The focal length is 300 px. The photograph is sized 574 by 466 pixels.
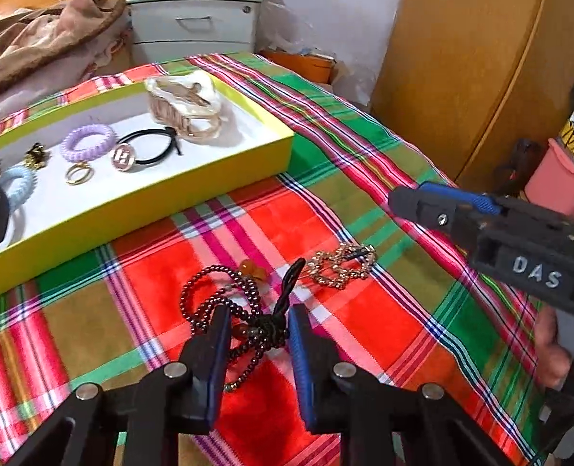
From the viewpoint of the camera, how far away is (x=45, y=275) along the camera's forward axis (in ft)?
0.416

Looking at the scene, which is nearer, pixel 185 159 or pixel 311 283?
pixel 311 283

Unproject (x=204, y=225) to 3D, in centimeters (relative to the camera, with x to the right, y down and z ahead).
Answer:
(-5.0, -0.4, 17.4)

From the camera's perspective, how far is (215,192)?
0.611ft

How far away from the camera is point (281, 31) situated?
0.959m

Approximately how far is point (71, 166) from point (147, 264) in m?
0.115

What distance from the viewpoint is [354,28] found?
1.081 metres

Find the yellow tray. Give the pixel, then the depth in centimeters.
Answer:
(118, 214), 14.2 centimeters

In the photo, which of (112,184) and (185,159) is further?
(185,159)

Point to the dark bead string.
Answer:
[222, 296]

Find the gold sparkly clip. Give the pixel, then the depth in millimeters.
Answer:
(341, 265), 176 millimeters

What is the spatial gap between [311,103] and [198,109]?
0.149 metres

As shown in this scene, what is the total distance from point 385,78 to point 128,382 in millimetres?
1417

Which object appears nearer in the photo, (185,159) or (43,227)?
(43,227)

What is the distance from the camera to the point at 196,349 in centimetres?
8.6

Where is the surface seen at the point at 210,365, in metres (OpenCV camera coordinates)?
(-0.022, 0.039, 0.079)

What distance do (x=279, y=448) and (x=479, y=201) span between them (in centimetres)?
17.4

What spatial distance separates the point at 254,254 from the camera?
16.9 centimetres

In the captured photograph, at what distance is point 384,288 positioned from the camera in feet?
0.563

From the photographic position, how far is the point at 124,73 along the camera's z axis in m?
0.298
